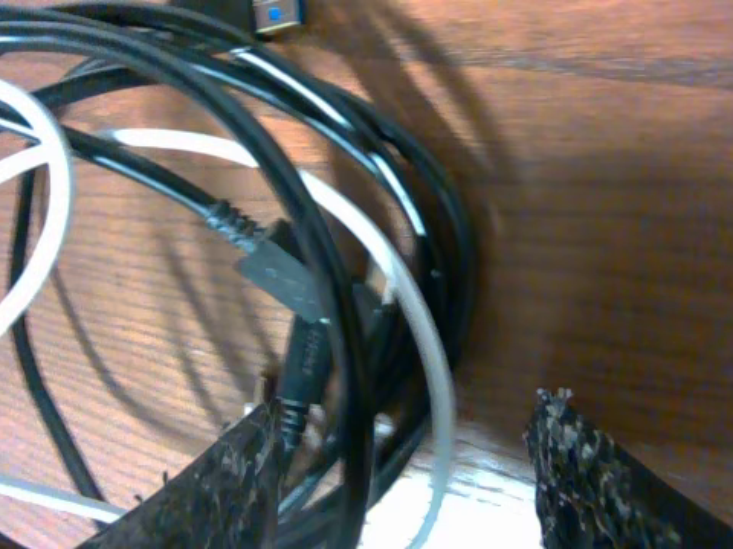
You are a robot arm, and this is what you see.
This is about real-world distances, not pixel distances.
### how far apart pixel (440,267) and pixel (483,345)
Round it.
around 2 centimeters

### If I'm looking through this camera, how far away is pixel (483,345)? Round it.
around 10 centimeters

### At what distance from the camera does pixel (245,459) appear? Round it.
around 8 centimeters

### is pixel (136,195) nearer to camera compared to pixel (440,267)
nope

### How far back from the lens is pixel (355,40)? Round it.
around 11 centimeters

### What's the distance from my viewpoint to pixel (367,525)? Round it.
around 12 centimeters

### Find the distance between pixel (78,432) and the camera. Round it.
around 17 centimeters

